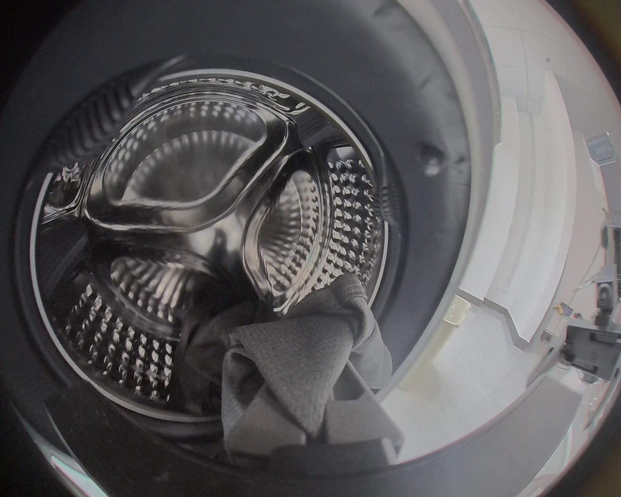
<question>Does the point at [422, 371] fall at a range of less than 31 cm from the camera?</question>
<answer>no</answer>
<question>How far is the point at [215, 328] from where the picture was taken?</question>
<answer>Approximately 18 cm.</answer>
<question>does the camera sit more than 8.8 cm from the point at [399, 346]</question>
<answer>yes</answer>
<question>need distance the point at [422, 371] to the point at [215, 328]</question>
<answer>About 69 cm apart.</answer>
